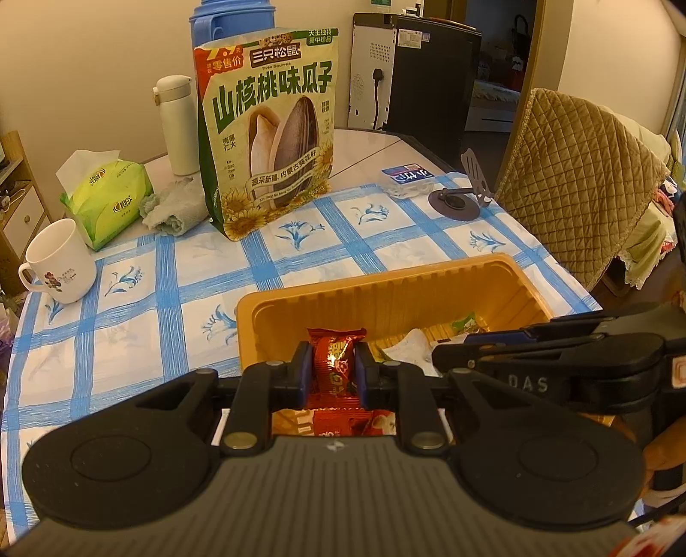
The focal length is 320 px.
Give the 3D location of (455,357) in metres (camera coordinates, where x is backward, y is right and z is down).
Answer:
(-0.183, 0.075, 0.054)

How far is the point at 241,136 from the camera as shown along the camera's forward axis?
12.40 inches

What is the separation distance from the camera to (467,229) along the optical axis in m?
0.442

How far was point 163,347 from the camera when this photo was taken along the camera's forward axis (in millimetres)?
283

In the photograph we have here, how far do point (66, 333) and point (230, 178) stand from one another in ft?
0.913

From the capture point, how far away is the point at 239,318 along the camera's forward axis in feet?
0.778

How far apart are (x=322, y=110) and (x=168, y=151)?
31.0cm

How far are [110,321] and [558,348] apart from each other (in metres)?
0.404

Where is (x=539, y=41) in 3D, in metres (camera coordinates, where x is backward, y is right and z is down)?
(-1.219, 1.207, -1.354)

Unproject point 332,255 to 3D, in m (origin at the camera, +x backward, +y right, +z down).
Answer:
(-0.390, -0.003, -0.019)

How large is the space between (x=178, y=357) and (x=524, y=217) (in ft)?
2.953

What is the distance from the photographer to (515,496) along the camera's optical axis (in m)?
0.038

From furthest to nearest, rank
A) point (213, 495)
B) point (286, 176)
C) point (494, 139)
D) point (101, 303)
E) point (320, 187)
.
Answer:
point (494, 139)
point (320, 187)
point (286, 176)
point (101, 303)
point (213, 495)

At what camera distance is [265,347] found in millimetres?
243

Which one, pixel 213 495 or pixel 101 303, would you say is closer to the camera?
pixel 213 495

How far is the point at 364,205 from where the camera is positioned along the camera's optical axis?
470mm

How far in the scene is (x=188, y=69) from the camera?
78.0cm

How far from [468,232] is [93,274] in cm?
52.3

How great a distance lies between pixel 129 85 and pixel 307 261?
2.991ft

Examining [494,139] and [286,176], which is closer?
[286,176]

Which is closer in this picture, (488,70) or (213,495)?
(213,495)

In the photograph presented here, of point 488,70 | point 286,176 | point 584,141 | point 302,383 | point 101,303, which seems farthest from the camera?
point 488,70

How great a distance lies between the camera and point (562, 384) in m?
0.096
